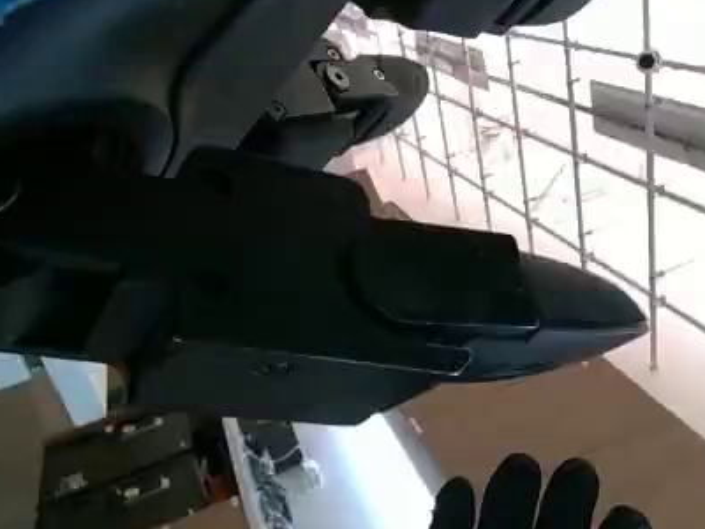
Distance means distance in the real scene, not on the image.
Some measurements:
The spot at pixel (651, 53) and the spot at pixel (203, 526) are 2.69 m apart.
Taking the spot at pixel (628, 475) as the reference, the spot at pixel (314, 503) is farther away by 0.63 m.
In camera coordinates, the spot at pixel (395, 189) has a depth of 5.20 m.
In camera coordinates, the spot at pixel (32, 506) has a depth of 2.88 m.
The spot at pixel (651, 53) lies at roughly 2.93 m from the camera.
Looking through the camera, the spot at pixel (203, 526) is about 2.70 m away.
